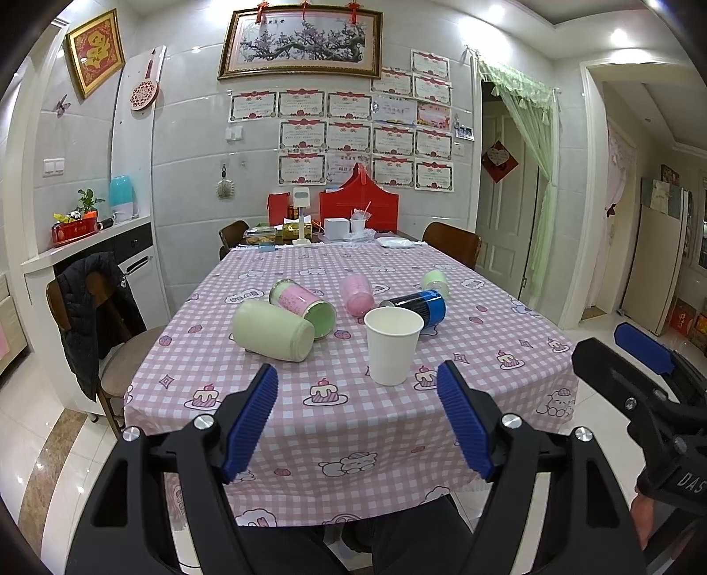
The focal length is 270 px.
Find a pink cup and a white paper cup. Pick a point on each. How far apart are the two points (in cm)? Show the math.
Pink cup: pixel (358, 294), depth: about 50.8 cm
White paper cup: pixel (392, 344), depth: about 31.3 cm
Offset across the image: about 7.0 cm
Depth offset = 50.8 - 31.3 = 19.5 cm
Total distance = sqrt(offset across the image^2 + depth offset^2) = sqrt(7.0^2 + 19.5^2) = 20.7 cm
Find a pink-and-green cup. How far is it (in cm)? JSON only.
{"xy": [305, 303], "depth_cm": 42.7}
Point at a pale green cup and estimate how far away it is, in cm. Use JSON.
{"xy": [272, 331], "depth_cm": 35.6}
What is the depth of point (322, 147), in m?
1.394
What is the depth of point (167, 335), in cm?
41.4
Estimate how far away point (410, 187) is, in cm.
158.3
